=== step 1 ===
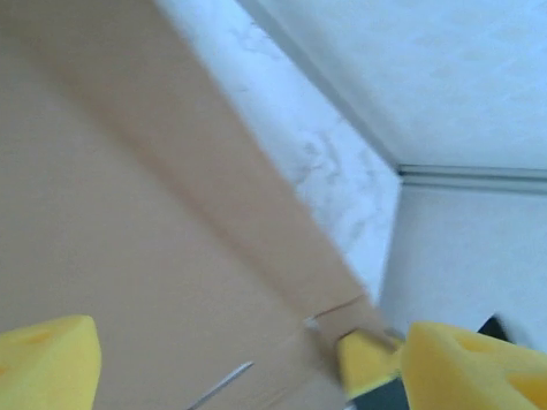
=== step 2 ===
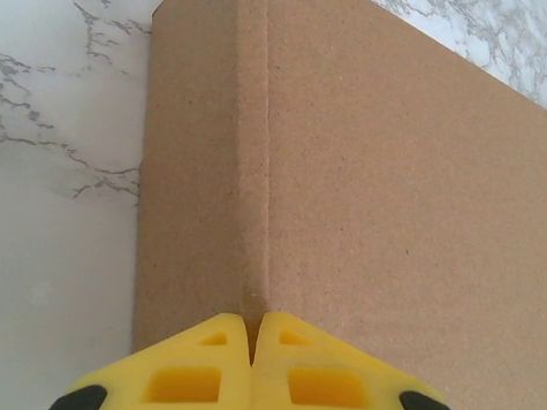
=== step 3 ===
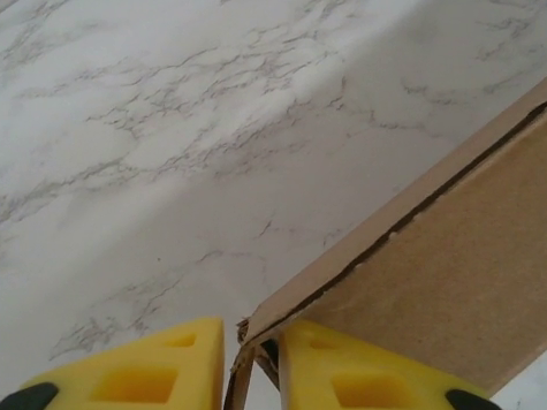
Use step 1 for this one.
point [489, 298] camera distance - 70.7cm.
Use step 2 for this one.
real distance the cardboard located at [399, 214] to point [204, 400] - 9.3cm.
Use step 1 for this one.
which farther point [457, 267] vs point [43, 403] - Point [457, 267].
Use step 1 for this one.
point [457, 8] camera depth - 38.4cm.
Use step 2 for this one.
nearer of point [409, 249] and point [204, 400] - Point [204, 400].
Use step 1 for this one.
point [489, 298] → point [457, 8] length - 48.0cm.
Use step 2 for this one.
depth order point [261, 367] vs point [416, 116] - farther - Point [416, 116].
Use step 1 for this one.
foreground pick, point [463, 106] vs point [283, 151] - Point [283, 151].
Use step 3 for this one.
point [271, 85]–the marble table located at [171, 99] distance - 8.1cm.
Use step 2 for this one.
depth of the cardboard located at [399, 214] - 14.5cm.
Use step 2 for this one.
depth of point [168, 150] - 12.2cm.
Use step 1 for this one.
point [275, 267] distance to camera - 28.6cm.
